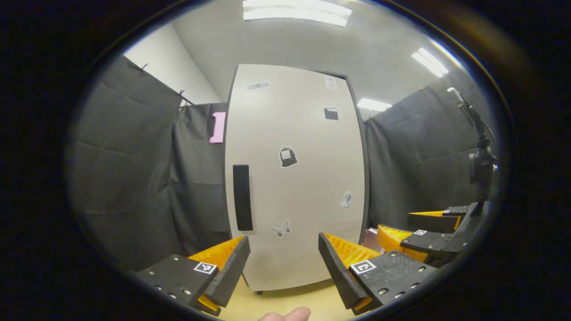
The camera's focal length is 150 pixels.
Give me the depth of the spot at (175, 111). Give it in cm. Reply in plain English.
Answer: 102.8 centimeters.
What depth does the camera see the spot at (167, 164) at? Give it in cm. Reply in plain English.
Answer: 78.9 centimeters.
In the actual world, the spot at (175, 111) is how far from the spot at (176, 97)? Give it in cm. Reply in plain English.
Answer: I get 17.9 centimeters.
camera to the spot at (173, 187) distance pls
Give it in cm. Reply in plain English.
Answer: Estimated at 75.4 centimeters.
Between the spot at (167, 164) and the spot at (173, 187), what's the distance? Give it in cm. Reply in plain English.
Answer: Looks like 20.2 centimeters.
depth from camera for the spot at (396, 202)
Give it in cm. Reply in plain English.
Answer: Approximately 69.0 centimeters.
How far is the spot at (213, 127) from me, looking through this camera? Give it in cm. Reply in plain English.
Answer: Close to 115.5 centimeters.
